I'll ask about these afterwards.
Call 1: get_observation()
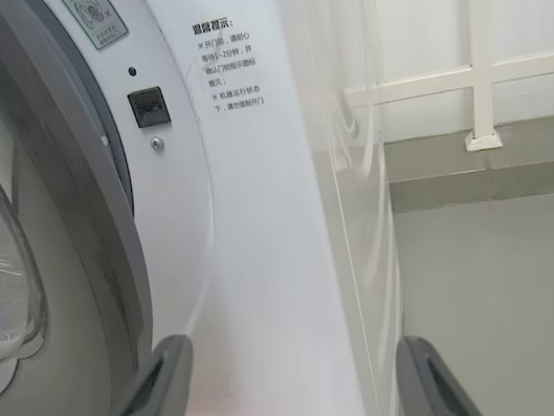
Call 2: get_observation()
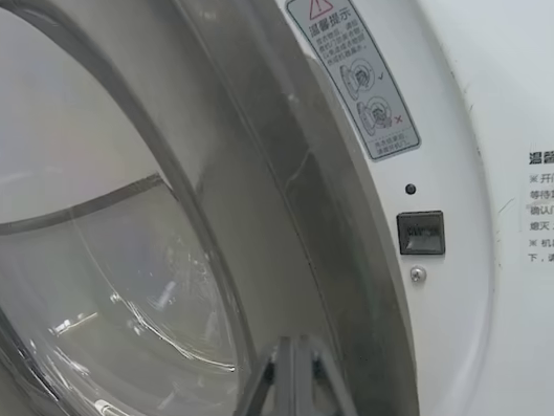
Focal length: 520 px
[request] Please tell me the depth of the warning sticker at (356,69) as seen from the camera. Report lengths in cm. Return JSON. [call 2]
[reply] {"answer_cm": 24.8}
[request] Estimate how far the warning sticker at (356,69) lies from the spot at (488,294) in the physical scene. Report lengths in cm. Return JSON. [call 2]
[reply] {"answer_cm": 12.5}
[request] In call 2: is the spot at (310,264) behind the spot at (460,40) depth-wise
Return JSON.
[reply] {"answer": false}
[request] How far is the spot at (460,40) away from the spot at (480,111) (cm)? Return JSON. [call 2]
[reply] {"answer_cm": 2.9}
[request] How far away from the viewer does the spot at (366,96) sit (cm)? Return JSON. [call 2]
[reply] {"answer_cm": 25.1}
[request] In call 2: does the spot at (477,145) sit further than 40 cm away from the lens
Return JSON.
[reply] {"answer": false}
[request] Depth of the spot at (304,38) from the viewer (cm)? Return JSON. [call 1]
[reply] {"answer_cm": 31.4}
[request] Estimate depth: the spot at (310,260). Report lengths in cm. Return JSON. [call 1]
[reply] {"answer_cm": 34.6}
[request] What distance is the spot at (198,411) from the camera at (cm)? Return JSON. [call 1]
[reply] {"answer_cm": 44.6}
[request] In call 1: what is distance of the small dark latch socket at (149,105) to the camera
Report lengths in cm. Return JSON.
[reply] {"answer_cm": 33.8}
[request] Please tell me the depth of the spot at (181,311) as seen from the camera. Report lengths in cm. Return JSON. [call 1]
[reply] {"answer_cm": 40.6}
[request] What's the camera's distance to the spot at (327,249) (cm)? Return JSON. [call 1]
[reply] {"answer_cm": 34.0}
